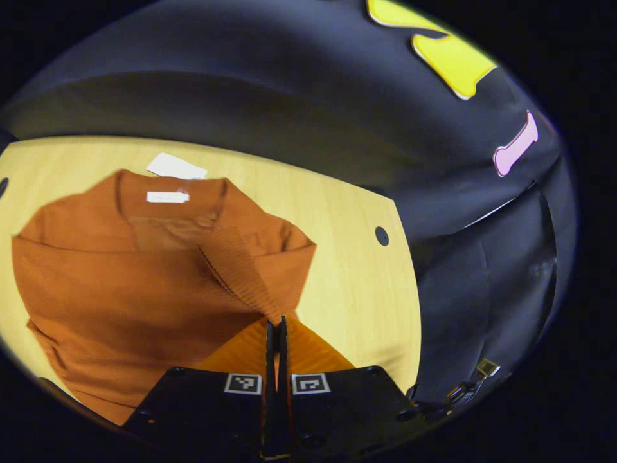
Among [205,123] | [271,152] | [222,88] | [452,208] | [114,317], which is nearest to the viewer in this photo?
[114,317]

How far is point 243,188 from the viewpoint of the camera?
0.985ft

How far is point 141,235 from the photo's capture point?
0.602 ft

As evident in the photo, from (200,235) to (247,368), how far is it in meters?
0.203

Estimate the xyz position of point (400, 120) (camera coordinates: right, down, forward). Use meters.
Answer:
(0.140, -0.179, 0.235)

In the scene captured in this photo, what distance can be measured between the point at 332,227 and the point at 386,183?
0.676 ft

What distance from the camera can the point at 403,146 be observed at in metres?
0.307

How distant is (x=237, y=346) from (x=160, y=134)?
33.2 centimetres

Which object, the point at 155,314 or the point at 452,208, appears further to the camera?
the point at 452,208

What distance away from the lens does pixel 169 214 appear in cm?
21.6

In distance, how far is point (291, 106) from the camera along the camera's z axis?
0.210 metres

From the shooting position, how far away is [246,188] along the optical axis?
0.997 feet

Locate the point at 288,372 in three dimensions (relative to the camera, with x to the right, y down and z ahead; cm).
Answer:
(-0.6, 7.2, 7.2)

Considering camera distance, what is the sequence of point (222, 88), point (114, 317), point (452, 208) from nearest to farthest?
point (114, 317) → point (222, 88) → point (452, 208)

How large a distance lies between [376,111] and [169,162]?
1.013ft

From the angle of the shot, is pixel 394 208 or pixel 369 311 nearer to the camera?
pixel 369 311

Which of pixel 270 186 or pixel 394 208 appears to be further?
pixel 394 208

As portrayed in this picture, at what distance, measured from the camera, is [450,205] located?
20.89 inches

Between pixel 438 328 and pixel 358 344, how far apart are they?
497 mm

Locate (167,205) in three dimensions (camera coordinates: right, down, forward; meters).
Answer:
(-0.180, -0.040, 0.218)

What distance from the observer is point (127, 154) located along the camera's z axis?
0.199 metres

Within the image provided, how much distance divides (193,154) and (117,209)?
0.158m

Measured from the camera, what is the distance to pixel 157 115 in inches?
7.09
